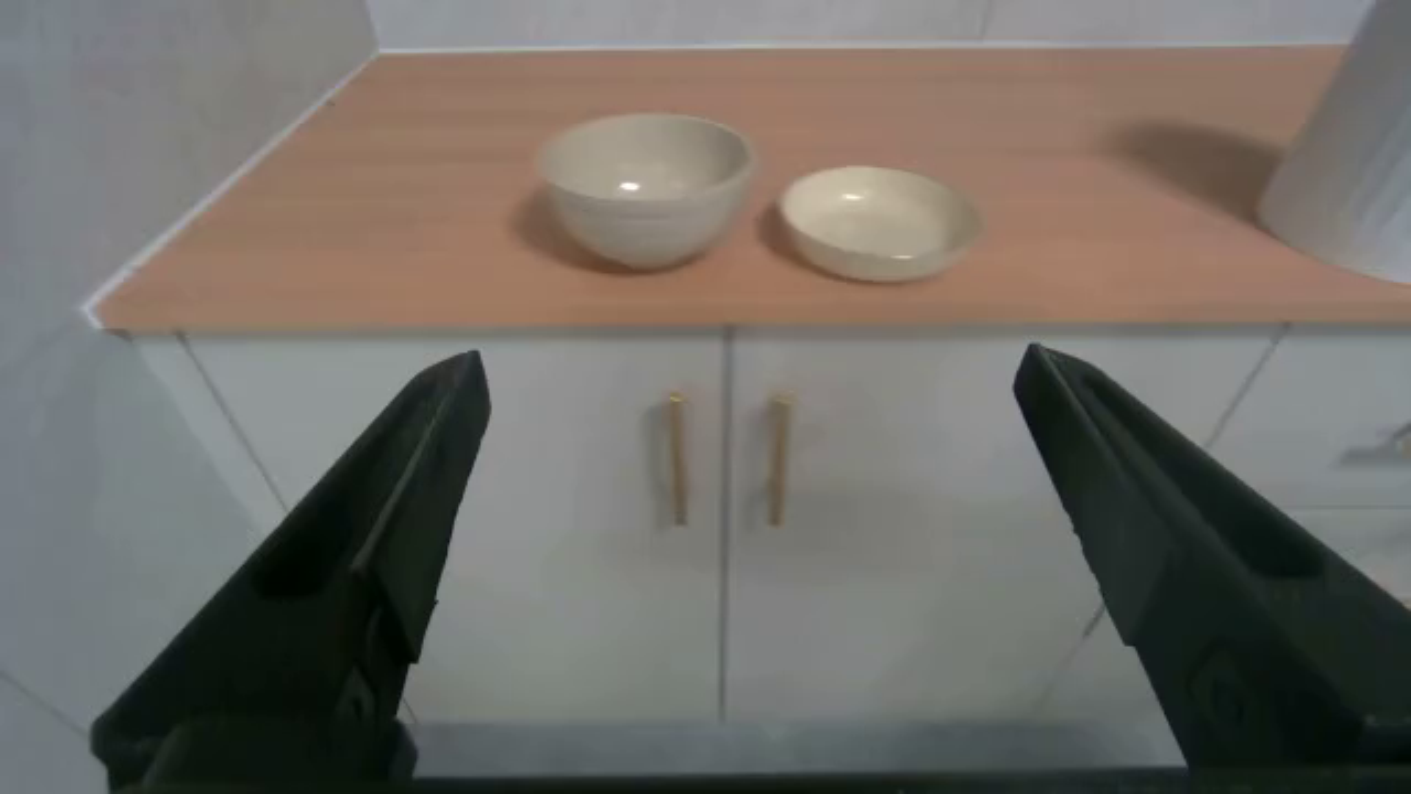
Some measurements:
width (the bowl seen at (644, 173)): 12.8 cm
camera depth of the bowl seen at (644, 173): 56.2 cm
